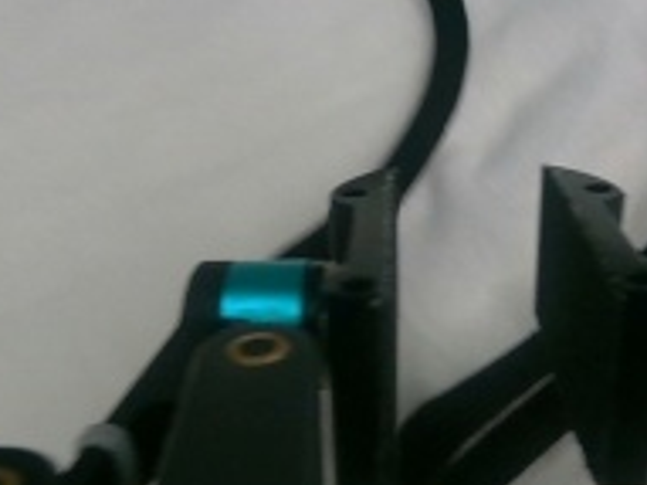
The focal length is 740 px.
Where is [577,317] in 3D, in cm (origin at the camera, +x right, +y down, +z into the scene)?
(3.2, 0.9, 9.1)

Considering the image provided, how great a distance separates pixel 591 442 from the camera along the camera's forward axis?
0.281ft

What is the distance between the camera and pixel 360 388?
81mm

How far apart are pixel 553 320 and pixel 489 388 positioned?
2.6cm

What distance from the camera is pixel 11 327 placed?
14.8 cm

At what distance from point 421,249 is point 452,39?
0.219 ft

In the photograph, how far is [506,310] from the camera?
146mm

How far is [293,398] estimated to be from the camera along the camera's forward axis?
0.064m

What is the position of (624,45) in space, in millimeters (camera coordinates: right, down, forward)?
(82, -54, 193)

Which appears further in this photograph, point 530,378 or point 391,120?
point 391,120

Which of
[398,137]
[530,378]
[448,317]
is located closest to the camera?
[530,378]

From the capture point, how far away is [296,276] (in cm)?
8.7

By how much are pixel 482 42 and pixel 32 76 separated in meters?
0.114

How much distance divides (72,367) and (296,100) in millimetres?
80

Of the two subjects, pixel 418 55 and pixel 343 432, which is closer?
pixel 343 432

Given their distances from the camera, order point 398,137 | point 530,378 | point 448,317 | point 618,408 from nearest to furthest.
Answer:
point 618,408
point 530,378
point 448,317
point 398,137

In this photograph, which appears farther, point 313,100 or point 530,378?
point 313,100

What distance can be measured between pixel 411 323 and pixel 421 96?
6.4 cm

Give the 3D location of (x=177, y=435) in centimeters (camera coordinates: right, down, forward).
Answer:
(-1.1, 1.5, 6.0)

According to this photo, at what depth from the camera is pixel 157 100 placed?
0.181 metres

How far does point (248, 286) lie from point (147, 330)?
0.216ft

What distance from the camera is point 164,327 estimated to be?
147 mm

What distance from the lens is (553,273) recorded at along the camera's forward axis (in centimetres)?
10.3
